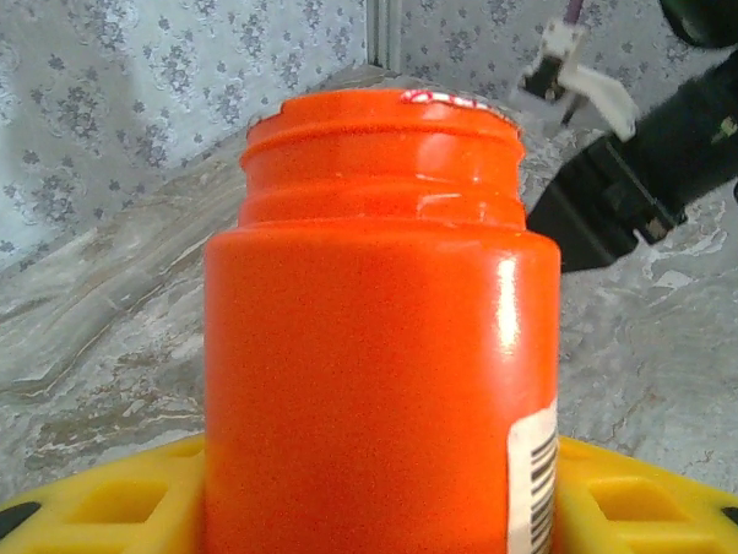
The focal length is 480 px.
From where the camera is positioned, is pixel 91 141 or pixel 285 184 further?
pixel 91 141

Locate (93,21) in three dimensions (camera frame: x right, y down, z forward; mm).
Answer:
(-249, -231, 431)

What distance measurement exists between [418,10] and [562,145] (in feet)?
1.064

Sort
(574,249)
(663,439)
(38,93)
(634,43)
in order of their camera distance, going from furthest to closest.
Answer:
(634,43)
(38,93)
(663,439)
(574,249)

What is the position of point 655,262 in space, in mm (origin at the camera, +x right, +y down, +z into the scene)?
(267, -13, 445)

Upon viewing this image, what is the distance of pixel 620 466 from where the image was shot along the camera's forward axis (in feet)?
0.228

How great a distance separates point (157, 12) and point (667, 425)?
57.6cm

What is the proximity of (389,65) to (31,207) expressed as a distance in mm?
572

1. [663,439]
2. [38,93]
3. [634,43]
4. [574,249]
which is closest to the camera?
[574,249]

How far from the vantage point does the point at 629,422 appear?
1.101 ft

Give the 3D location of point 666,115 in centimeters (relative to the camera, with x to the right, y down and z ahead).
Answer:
(15.7, -8.5, 25.1)

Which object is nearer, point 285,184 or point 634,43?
point 285,184

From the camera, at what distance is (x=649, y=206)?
0.246 m

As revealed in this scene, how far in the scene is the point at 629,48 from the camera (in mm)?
592

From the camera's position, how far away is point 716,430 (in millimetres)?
330

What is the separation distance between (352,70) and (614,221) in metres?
0.583

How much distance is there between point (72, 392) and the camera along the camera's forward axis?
35.6cm

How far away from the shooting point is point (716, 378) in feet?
1.178

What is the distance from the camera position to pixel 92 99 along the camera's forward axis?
0.457 m

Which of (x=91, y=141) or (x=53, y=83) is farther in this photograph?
(x=91, y=141)

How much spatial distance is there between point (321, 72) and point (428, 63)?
0.584 ft

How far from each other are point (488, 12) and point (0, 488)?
74.2 cm

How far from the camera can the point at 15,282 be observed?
0.434 meters
